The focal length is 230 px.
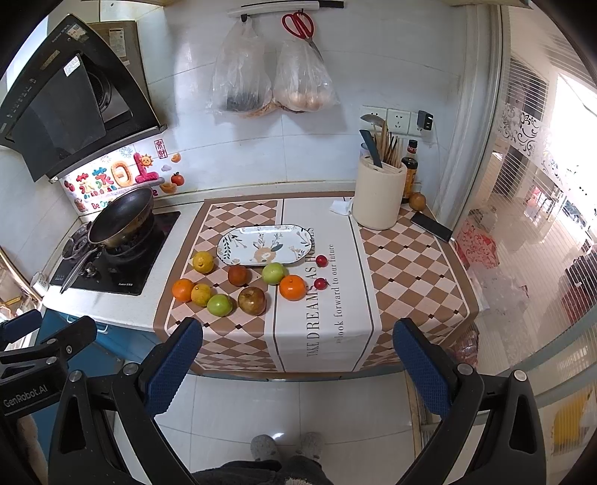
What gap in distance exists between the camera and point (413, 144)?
63.6 cm

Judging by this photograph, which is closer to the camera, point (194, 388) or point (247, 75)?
point (247, 75)

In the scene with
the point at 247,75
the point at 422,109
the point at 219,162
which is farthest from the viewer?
the point at 219,162

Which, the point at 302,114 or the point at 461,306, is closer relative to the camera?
the point at 461,306

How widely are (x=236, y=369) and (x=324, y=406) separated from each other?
0.606 metres

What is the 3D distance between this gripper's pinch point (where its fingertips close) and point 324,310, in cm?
41.2

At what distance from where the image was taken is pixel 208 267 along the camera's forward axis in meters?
0.596

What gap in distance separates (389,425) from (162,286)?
1203 mm

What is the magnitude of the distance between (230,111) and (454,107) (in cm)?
76.4

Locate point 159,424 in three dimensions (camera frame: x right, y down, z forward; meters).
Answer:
(-0.786, 0.982, 0.868)

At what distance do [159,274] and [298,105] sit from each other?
2.112 ft

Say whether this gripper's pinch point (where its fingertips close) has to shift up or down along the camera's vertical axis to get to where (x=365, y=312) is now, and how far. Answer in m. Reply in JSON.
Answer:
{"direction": "down", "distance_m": 0.101}

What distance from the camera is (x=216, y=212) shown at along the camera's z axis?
31.89 inches

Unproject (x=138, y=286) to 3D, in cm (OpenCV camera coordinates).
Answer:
(-49.0, 10.1, 58.7)

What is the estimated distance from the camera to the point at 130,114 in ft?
1.627

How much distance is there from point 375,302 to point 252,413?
0.931 metres

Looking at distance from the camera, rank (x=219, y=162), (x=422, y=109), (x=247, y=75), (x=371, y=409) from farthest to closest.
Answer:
(x=371, y=409) > (x=219, y=162) > (x=422, y=109) > (x=247, y=75)

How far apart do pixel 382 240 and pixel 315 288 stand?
0.882 feet

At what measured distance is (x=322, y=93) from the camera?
1.696ft

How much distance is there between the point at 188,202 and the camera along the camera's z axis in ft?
2.876

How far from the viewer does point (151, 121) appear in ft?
1.756

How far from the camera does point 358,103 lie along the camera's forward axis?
60.8 cm

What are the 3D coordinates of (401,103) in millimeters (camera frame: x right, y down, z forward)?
(348, -501, 589)

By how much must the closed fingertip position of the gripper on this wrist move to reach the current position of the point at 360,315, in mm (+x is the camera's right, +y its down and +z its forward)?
(146, 107, 379)

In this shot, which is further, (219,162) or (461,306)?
(219,162)

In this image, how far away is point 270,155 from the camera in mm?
758

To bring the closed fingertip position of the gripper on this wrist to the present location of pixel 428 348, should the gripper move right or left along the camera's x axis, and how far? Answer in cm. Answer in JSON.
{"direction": "right", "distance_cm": 5.4}
